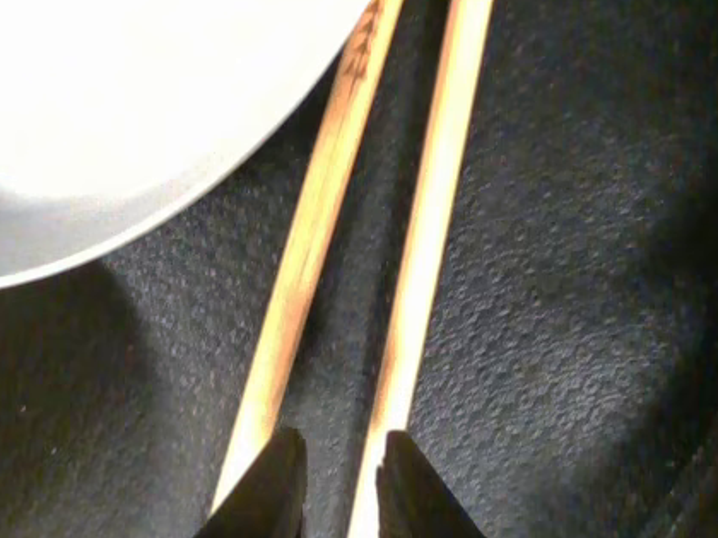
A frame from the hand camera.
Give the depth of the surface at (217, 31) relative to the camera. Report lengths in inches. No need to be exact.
4 in

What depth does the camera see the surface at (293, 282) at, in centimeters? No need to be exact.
11 cm

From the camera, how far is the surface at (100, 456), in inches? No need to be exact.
5 in

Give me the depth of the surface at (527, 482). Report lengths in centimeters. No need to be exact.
12 cm

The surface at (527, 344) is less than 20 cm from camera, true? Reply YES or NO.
YES

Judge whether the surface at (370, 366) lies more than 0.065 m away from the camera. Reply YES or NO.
YES

